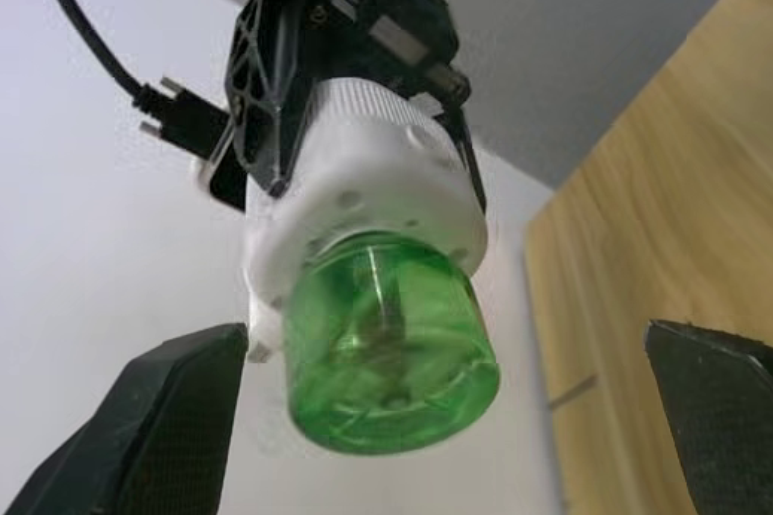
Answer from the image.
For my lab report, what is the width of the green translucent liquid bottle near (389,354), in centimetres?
Around 4 centimetres across.
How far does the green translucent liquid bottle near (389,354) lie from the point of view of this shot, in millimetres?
Its depth is about 115 millimetres.
